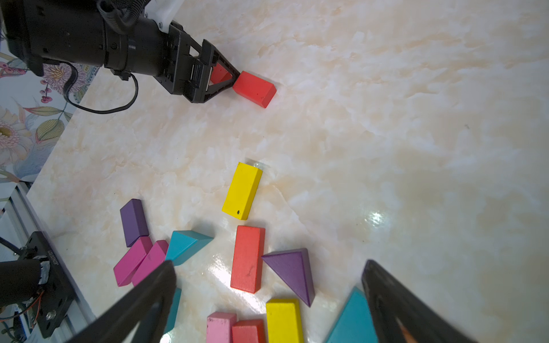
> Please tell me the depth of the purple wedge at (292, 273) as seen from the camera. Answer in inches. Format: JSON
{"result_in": 6.8}
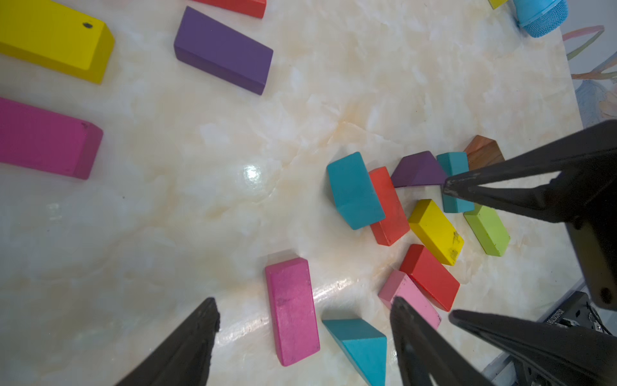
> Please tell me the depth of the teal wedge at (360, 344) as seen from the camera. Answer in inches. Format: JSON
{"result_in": 5.8}
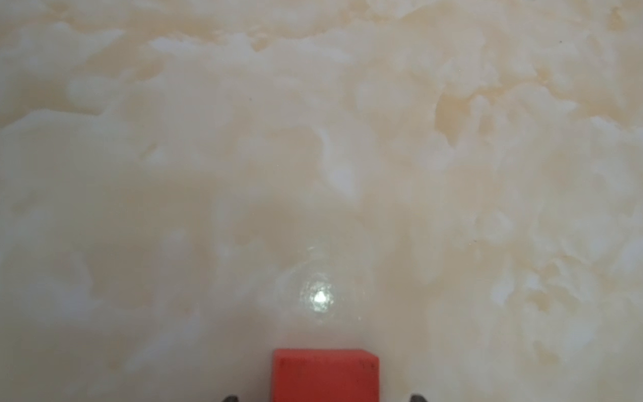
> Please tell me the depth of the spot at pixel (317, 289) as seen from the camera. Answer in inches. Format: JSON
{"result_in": 4.2}
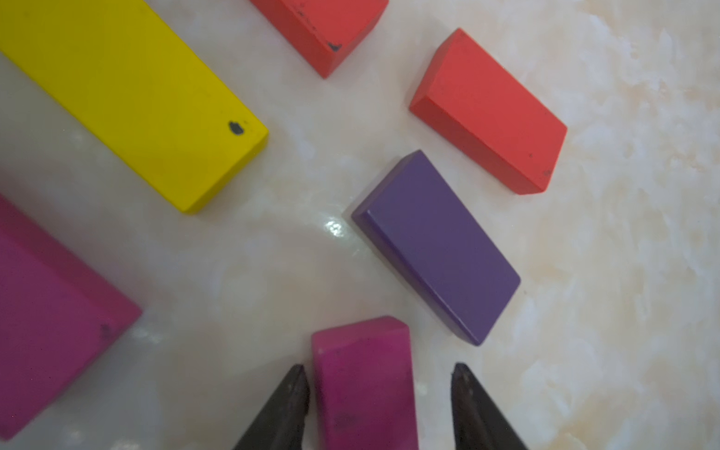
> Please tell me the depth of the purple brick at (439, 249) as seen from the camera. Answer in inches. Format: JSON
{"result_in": 4.0}
